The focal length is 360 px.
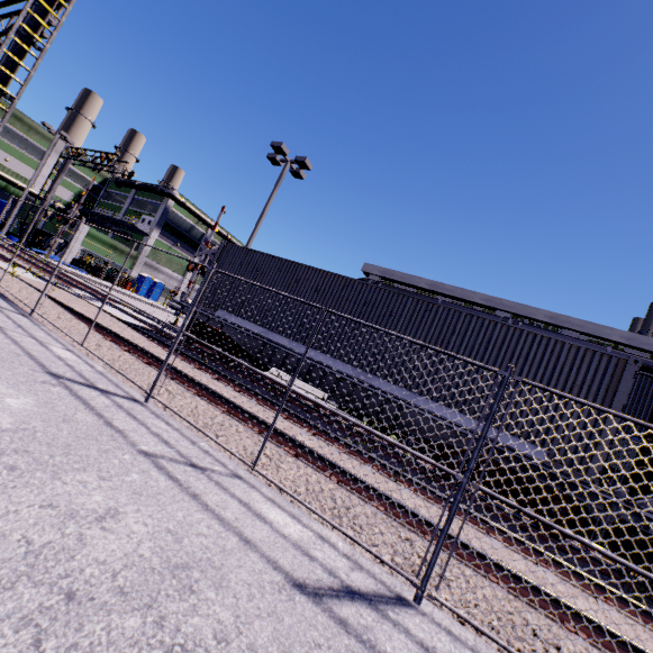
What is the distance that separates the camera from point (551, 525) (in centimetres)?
295

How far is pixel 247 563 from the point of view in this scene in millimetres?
2639

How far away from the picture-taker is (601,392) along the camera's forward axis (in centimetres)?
750

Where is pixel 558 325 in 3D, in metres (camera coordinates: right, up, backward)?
(14.70, 0.08, -23.31)

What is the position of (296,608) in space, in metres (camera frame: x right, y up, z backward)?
(-0.21, -1.89, -2.41)

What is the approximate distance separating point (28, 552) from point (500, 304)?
87.8ft

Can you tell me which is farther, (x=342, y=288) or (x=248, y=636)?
(x=342, y=288)

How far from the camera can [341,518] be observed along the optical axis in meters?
3.64

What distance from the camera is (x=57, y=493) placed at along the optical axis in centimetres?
243

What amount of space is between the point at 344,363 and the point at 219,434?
534 cm

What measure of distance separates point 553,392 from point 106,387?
5.47 m

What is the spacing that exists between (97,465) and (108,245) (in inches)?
1935

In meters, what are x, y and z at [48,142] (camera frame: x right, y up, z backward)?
(-38.01, 25.23, -48.18)

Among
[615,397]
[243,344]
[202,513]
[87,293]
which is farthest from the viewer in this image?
[87,293]

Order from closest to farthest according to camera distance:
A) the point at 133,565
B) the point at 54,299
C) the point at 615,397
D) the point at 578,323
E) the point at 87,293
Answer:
1. the point at 133,565
2. the point at 615,397
3. the point at 54,299
4. the point at 87,293
5. the point at 578,323

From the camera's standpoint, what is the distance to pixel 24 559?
1947 millimetres

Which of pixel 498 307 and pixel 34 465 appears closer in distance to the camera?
pixel 34 465

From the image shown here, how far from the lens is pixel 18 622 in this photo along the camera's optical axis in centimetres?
166

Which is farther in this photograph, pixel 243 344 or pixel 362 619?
pixel 243 344

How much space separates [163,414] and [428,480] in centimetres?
607

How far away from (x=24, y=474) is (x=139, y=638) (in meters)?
1.52

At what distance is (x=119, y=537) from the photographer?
90.2 inches

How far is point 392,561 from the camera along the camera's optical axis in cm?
335
